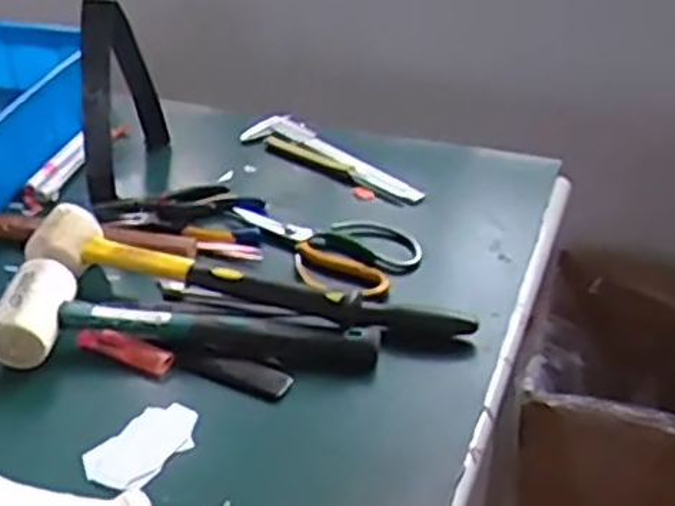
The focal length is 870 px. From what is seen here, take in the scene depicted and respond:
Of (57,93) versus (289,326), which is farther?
(57,93)

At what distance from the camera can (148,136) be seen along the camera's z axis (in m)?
0.947

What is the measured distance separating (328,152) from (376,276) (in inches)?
8.66

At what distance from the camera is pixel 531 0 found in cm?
87.0

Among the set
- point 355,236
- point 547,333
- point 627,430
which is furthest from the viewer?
point 547,333

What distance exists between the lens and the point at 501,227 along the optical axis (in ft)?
2.649

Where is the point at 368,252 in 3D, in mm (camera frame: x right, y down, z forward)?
(27, -1, 772)

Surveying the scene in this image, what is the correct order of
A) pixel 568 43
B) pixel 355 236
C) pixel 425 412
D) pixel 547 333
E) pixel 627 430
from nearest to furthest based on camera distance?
pixel 425 412 → pixel 355 236 → pixel 568 43 → pixel 627 430 → pixel 547 333

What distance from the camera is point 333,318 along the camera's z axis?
65.4 cm

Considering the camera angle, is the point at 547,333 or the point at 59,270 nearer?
the point at 59,270

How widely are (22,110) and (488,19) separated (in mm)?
533

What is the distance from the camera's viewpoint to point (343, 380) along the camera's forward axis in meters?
0.638

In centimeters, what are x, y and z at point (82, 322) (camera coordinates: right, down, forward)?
(-19.5, 5.3, 66.5)

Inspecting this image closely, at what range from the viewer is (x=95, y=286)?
0.757 meters

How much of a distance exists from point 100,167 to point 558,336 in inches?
26.39

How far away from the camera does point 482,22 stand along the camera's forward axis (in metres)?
1.048

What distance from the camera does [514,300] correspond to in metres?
0.713

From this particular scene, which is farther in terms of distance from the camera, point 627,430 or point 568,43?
point 627,430

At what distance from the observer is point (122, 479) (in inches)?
22.00

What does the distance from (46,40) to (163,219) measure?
37.4 cm

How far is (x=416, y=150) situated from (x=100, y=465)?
56.5cm

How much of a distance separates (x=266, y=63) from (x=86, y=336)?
3.105ft

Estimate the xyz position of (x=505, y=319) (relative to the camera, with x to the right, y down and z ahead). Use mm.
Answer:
(135, 53, 700)
